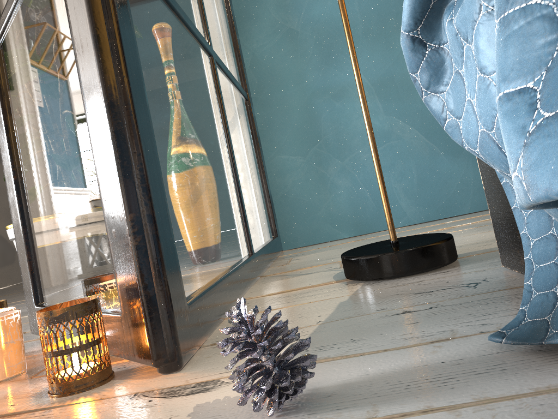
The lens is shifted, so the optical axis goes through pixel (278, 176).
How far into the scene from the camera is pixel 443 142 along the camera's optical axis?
1923mm

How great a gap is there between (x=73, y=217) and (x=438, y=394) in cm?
63

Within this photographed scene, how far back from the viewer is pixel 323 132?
1.97 metres

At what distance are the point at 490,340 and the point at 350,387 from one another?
14 centimetres

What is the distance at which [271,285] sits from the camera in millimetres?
1108

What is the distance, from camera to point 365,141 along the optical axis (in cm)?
195

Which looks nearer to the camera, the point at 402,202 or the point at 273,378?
the point at 273,378

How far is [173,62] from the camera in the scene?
3.01 feet

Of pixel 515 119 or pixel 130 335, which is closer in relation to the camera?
pixel 515 119

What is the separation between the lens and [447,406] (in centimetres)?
36

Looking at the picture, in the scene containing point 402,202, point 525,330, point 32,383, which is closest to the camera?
point 525,330

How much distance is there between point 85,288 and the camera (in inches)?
31.0

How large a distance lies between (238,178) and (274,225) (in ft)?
1.98

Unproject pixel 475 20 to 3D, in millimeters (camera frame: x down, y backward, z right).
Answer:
(-110, -340, 138)

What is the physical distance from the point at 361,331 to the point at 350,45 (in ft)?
2.09

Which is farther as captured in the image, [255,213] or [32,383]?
[255,213]

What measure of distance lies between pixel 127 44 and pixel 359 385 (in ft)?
1.68

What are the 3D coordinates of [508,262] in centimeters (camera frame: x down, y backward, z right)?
(13, -76, 36)

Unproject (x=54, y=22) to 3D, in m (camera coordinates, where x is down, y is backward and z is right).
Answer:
(-0.24, -0.75, -0.35)

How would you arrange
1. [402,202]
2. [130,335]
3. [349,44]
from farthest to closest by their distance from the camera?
[402,202] > [349,44] > [130,335]

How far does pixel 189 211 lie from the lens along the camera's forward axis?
818 mm

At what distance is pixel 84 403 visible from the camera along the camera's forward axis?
0.55 meters

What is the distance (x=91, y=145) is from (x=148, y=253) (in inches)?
7.0
